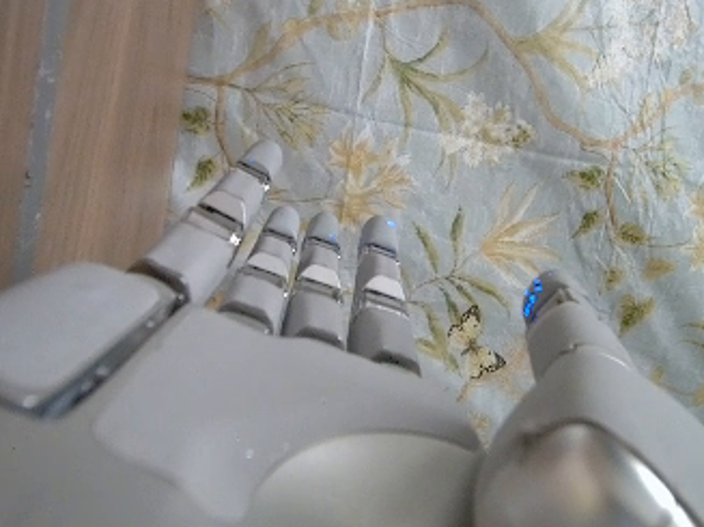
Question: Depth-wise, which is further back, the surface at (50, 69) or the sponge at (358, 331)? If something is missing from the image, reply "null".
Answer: null

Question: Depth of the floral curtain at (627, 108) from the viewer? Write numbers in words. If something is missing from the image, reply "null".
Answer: five hundred twenty-two millimetres

